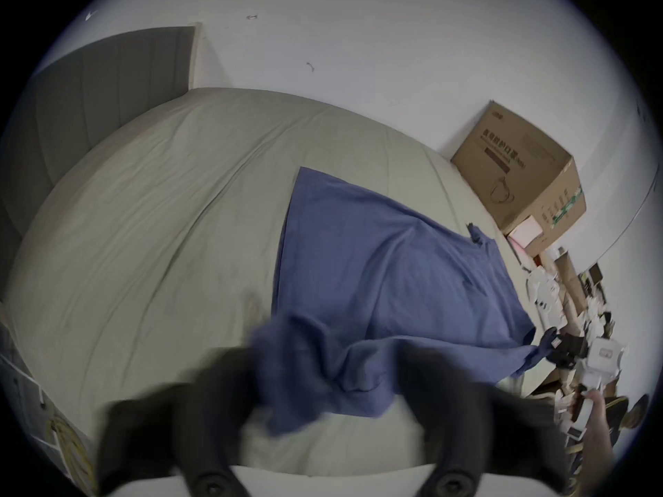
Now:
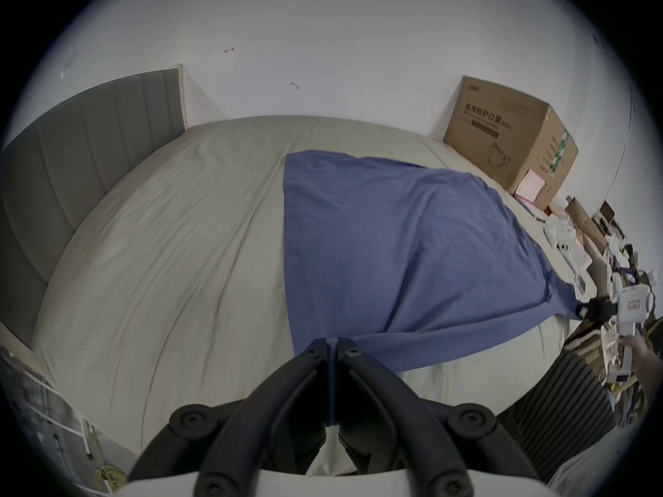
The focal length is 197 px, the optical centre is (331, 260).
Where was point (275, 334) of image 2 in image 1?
[188, 357]
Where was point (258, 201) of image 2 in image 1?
[215, 195]
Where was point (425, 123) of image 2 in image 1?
[437, 137]
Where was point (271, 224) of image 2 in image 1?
[217, 227]
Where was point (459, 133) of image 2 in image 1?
[469, 156]
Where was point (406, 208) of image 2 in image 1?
[377, 233]
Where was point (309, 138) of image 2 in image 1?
[304, 126]
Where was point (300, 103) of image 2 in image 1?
[311, 86]
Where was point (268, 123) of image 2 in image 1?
[271, 100]
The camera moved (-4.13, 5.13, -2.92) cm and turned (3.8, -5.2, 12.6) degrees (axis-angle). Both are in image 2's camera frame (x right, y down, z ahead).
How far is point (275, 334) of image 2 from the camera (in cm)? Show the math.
Same point in image 1: (188, 357)
Lens distortion: too large to triangulate
Depth by eye: about 15.9 cm
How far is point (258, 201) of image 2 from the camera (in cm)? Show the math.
Same point in image 1: (215, 195)
Lens distortion: too large to triangulate
Depth by eye: about 28.0 cm
